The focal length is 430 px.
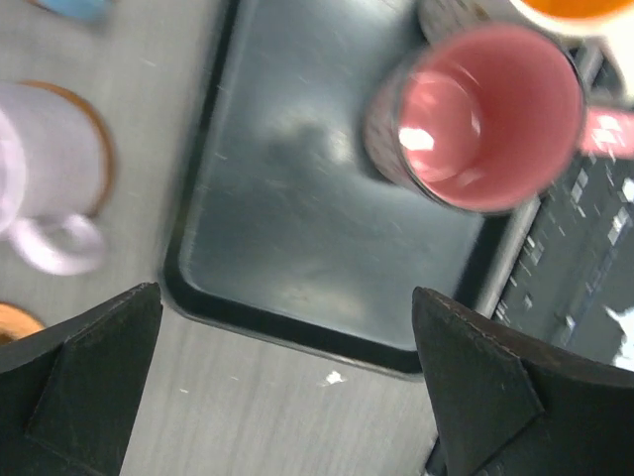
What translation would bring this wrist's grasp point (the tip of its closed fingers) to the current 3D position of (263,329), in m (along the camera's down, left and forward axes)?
(0.050, 0.030, 0.173)

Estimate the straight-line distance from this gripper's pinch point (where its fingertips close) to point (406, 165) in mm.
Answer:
91

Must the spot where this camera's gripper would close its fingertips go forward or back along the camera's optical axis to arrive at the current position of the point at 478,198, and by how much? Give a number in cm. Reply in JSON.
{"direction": "forward", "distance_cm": 6.6}

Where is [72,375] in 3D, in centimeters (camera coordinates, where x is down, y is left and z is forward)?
(2.9, 5.2, 8.7)

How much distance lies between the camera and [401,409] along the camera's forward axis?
36.4 centimetres

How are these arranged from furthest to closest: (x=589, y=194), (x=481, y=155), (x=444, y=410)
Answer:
(x=589, y=194) → (x=481, y=155) → (x=444, y=410)

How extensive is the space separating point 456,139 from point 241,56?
0.529 feet

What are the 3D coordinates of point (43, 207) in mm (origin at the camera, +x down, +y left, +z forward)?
(-18, 163, 244)

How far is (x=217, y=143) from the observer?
0.31 meters

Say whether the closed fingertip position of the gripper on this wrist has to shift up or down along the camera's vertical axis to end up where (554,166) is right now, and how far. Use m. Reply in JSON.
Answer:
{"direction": "up", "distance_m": 0.052}

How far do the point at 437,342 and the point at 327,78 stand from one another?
231 mm

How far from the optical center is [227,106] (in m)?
0.31

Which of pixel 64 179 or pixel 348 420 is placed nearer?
pixel 64 179

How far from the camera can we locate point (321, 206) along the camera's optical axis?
1.062 ft

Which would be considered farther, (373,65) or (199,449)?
(199,449)

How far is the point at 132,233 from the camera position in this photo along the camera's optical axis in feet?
1.06

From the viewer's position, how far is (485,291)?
325mm

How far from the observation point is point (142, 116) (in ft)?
1.00

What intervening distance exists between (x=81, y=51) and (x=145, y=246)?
148 mm

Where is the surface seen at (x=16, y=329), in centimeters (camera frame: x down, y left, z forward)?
(7.5, 24.5, 33.1)

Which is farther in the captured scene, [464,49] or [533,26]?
[464,49]

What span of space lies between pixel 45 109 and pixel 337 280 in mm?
229

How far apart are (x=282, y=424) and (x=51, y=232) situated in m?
0.24

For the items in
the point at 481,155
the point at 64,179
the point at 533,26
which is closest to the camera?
the point at 533,26

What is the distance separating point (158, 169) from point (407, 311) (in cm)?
22.2

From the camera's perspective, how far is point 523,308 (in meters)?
0.35

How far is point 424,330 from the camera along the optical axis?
0.446ft
